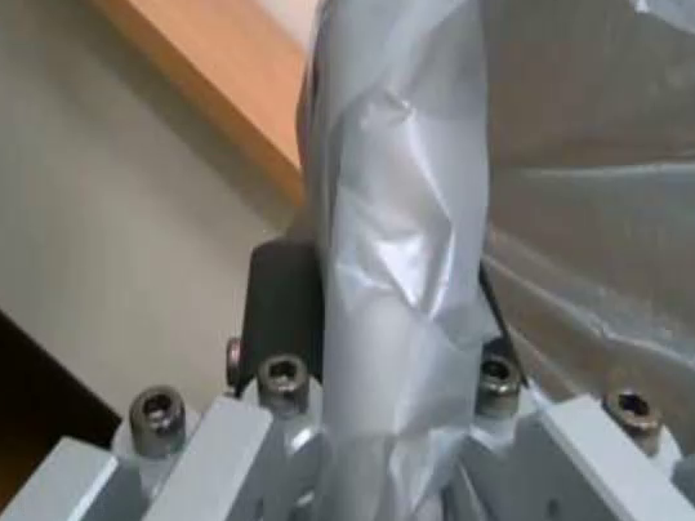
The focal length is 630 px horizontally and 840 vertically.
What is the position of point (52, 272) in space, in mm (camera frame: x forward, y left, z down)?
(339, 165, 5)

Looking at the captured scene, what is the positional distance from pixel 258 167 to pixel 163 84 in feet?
0.193

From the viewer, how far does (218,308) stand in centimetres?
34.6

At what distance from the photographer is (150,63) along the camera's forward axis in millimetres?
308

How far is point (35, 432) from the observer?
1.948ft

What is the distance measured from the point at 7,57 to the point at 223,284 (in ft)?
0.471

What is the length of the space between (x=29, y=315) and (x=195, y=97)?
0.473ft

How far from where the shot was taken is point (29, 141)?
1.046 ft

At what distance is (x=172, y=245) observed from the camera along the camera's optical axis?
0.335 m

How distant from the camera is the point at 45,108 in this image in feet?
1.032

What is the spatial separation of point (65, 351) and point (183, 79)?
0.477 feet

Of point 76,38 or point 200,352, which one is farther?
point 200,352

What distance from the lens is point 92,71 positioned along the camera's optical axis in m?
0.309

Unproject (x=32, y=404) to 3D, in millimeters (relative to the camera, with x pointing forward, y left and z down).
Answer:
(613, 316, 108)

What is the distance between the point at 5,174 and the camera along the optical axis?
32.4 cm

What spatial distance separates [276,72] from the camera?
0.437 metres

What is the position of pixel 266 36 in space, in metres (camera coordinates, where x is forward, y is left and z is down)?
(0.510, 0.067, -0.139)

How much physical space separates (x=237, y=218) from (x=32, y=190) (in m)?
0.112

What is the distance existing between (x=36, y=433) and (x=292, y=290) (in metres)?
0.569
